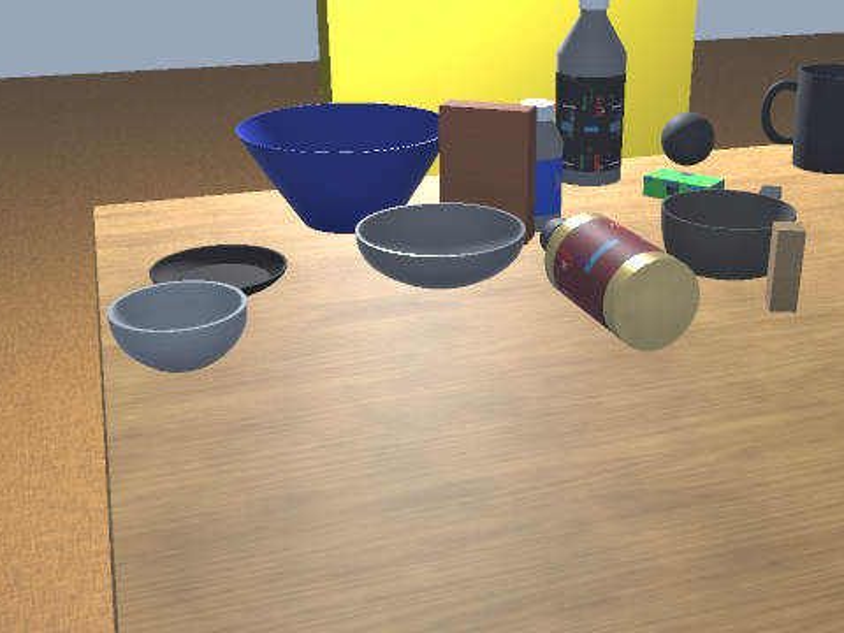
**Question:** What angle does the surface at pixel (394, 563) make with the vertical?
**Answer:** ~90 degrees

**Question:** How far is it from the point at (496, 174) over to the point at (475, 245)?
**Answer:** ~6.7 cm

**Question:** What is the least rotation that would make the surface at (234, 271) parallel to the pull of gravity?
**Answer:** ~89 degrees

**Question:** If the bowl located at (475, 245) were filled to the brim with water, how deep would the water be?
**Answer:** ~3.8 cm

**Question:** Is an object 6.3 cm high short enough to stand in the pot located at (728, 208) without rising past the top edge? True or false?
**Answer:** False

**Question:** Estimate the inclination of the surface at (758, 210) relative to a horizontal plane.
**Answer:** ~84 degrees

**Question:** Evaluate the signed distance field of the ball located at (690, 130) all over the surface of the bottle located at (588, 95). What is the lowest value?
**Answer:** ~5.8 cm

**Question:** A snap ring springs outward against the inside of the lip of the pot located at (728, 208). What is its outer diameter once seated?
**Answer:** ~10.5 cm

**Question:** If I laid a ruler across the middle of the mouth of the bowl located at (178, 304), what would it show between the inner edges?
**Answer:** ~8.2 cm

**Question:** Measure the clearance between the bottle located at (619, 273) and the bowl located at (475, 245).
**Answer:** ~1.2 cm

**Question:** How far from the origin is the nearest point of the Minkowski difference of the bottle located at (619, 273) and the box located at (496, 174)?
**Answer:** ~7.3 cm

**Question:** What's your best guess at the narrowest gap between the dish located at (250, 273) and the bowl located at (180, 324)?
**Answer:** ~3.7 cm

